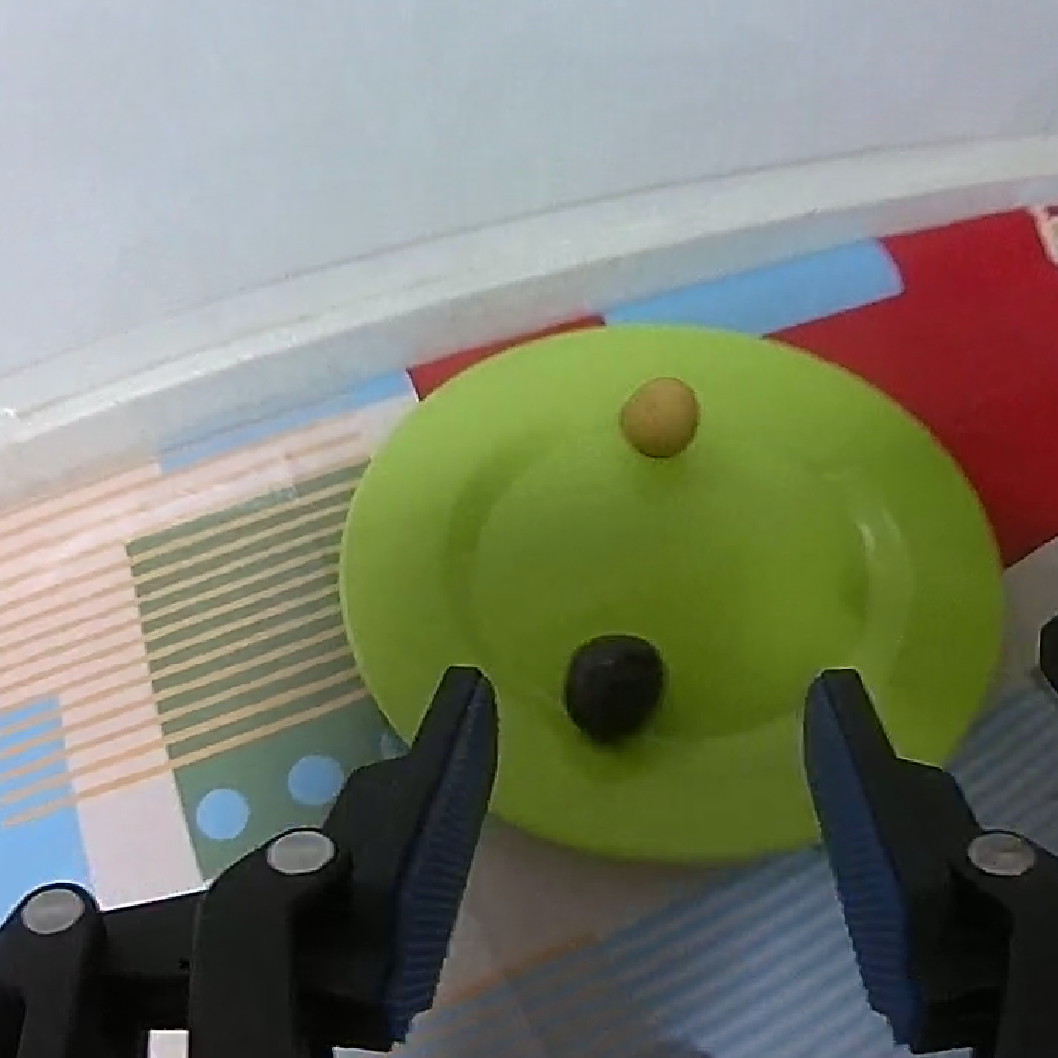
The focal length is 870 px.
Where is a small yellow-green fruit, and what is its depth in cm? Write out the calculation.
Location: (658, 418)
Edges: (632, 448), (692, 389)
Size in the image = √((692 - 632)² + (448 - 389)²) = 84 px
Real size ≈ 3.1 cm
Distance = focal length · real size / size in the image = 870 · 3.1 / 84 = 32.1 cm
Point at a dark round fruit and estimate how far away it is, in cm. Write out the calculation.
Location: (615, 686)
Edges: (613, 635), (613, 745)
Size in the image = 745 - 635 = 110 px
Real size ≈ 3.1 cm
Distance = focal length · real size / size in the image = 870 · 3.1 / 110 = 24.5 cm
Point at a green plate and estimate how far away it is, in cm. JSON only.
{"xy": [845, 629], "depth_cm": 27.6}
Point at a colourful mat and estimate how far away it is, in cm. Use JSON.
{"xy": [1029, 373], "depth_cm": 38.7}
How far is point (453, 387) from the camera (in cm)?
32.1
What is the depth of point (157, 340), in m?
0.283
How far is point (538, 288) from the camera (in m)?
0.345
